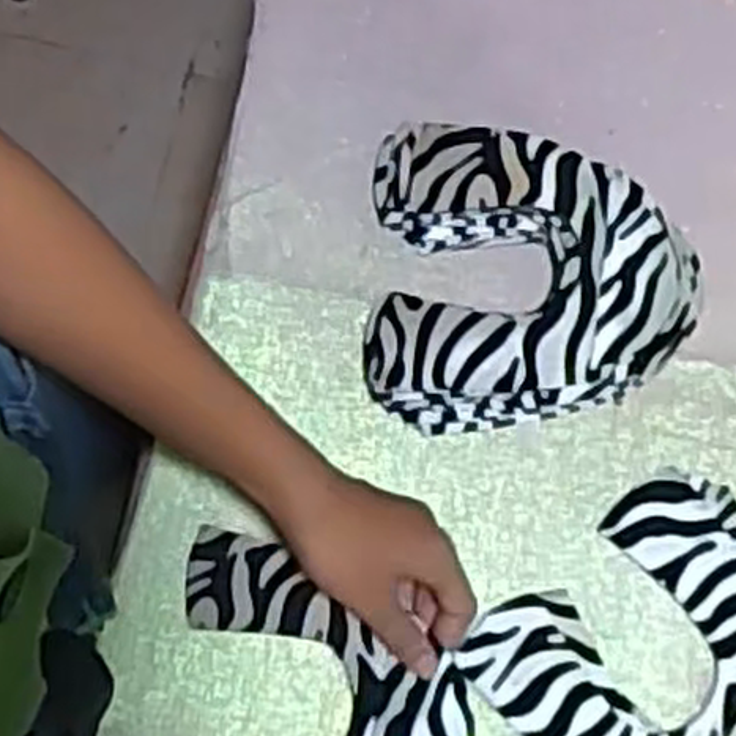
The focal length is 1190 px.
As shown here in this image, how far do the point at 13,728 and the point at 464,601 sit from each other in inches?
9.73

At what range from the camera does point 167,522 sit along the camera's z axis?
64.9cm

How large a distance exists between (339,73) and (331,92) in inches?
0.55

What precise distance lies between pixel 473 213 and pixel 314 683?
264 millimetres

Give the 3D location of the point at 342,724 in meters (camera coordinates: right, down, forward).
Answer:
(-0.013, 0.179, 0.639)

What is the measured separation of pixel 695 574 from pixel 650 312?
5.51 inches

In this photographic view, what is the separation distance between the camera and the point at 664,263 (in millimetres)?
649

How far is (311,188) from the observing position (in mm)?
696

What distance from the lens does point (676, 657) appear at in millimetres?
647

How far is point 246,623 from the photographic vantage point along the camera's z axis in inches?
25.36

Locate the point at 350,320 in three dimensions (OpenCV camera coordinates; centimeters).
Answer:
(-1.0, -2.8, 68.3)

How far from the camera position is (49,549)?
0.436 metres

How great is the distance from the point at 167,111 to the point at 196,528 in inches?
37.95

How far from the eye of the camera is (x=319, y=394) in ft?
2.226

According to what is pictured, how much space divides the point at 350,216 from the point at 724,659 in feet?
1.019

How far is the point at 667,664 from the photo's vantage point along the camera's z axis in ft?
2.121

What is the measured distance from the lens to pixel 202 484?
667mm

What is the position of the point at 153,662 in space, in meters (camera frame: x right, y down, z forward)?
(-0.113, 0.151, 0.647)
